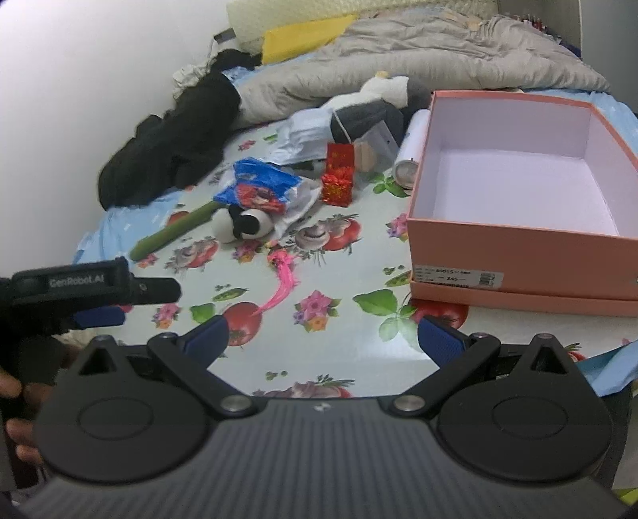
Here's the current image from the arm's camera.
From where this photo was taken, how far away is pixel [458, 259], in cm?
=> About 25.6 cm
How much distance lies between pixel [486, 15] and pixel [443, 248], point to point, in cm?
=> About 205.5 cm
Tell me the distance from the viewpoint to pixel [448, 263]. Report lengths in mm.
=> About 265 mm
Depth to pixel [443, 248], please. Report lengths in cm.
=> About 25.4 cm
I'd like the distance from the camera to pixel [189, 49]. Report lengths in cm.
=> About 173.2 cm
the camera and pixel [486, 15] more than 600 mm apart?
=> Yes
